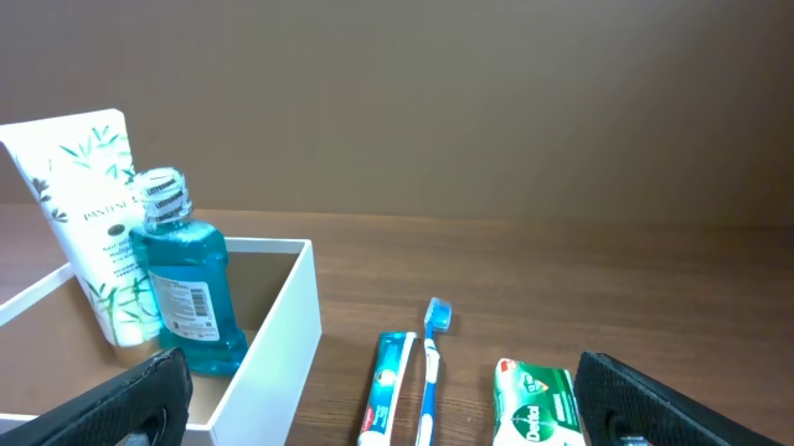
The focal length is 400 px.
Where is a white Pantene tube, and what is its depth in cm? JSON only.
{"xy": [70, 154], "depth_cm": 27.8}
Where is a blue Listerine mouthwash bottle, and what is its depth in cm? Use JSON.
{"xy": [178, 242], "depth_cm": 28.2}
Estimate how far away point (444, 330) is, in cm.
38.8
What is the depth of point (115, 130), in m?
0.300
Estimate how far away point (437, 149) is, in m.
0.584
